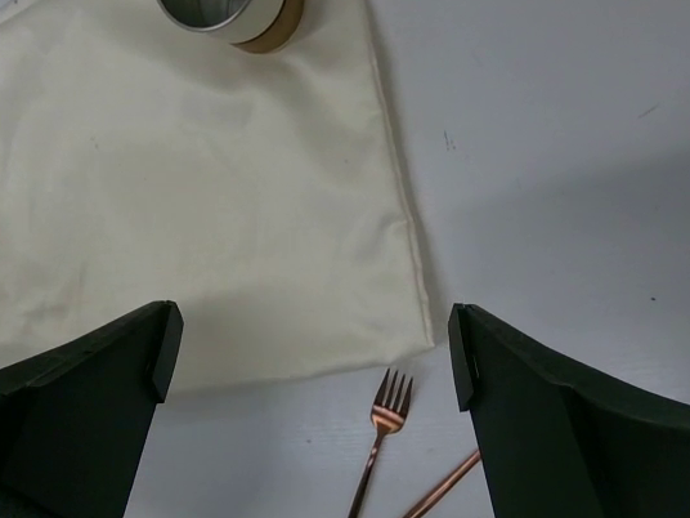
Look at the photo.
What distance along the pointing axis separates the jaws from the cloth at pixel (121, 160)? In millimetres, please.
251 mm
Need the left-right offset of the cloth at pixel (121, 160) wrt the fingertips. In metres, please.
left 0.175 m
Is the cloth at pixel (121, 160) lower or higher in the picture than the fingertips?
higher
